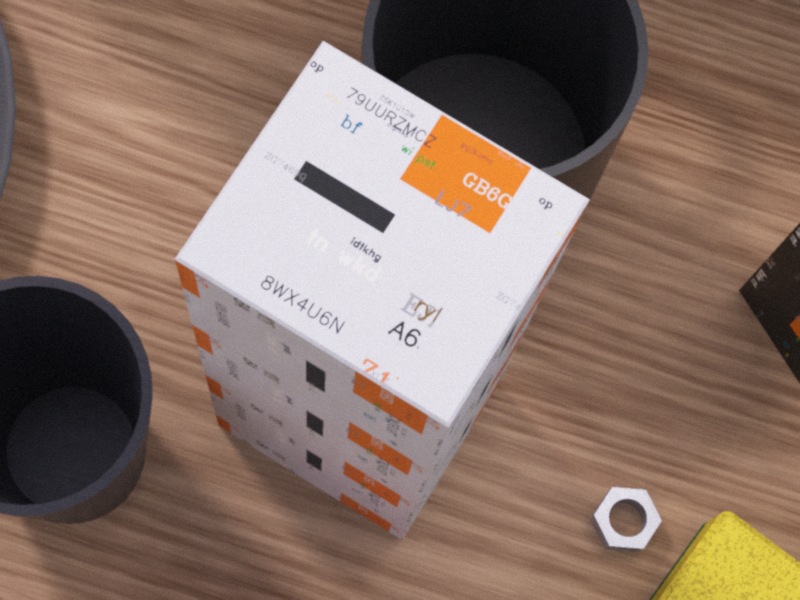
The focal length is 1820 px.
* **lens-to-nut seen at (644,511) distance (centimeters):** 59.8
* **greater camera distance (the box seen at (368,285), the cup seen at (69,402)):** cup
* **depth reading for pixel (541,150) (centimeters):** 63.2
* **pixel (563,504) vs pixel (241,397) farther:** pixel (563,504)
* **3D dist the cup seen at (69,402) to the nut seen at (644,511) (centimeters):** 19.3
